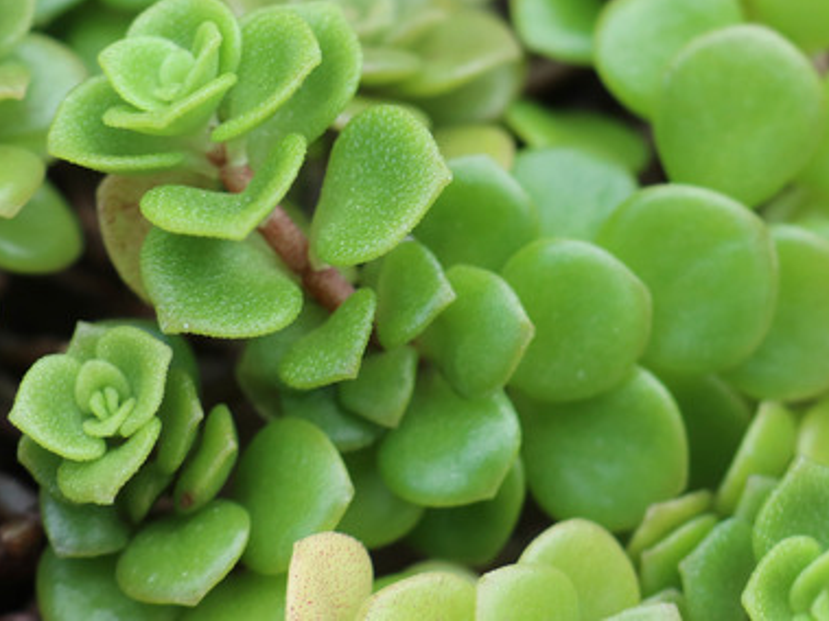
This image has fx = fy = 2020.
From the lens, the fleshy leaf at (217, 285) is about 11.9 centimeters away.
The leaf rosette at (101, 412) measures 1.1 centimeters across.
